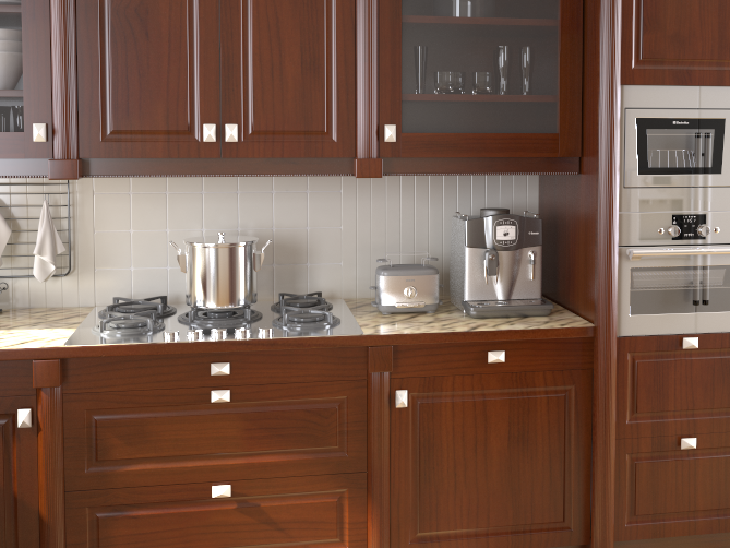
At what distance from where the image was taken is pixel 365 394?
9.29ft

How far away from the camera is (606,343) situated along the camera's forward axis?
2.83 m

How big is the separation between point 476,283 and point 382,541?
0.82 meters

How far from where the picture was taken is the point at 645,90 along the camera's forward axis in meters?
2.81

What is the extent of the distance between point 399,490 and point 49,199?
57.5 inches

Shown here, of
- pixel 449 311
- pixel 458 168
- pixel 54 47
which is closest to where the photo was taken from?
pixel 54 47

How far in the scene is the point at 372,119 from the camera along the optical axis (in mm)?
2812

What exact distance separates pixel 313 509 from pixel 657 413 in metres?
1.08

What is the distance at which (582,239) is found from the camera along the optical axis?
297 centimetres

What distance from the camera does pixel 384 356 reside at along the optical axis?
2.78 meters

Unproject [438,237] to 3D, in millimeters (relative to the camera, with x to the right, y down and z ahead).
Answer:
(257, -129, 3383)

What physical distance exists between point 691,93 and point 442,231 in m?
0.99

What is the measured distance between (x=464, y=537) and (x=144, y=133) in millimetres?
1509

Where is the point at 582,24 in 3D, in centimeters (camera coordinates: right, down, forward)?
(66, -76, 287)

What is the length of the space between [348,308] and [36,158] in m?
1.05

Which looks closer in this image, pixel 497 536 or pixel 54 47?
pixel 54 47

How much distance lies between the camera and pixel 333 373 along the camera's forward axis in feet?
9.22

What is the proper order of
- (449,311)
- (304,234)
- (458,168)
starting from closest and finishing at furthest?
(458,168)
(449,311)
(304,234)

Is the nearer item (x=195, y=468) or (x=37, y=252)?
(x=195, y=468)

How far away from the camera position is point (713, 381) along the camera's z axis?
2968 millimetres

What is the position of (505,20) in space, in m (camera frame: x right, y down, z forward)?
(0.42, -0.77, 2.85)

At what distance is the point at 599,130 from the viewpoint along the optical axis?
9.03 ft

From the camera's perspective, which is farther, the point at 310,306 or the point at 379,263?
the point at 379,263
